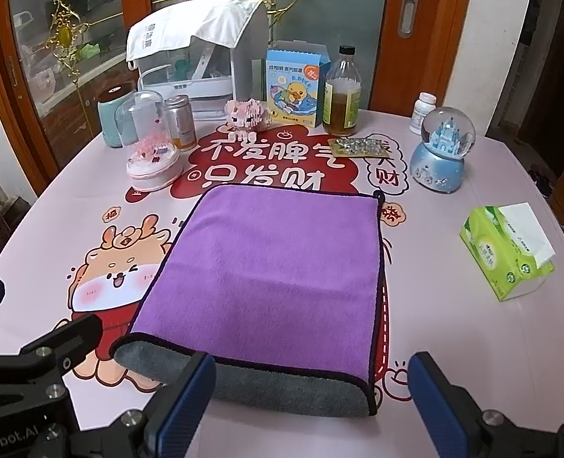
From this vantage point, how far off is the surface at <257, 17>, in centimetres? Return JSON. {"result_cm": 58.0}
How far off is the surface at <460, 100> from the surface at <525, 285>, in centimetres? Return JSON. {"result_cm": 57.4}
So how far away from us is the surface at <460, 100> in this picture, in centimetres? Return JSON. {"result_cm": 67.0}
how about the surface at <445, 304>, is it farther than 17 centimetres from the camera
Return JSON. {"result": true}
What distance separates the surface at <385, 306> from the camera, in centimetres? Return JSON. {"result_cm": 34.6}
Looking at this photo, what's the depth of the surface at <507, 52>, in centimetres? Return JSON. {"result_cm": 52.9}
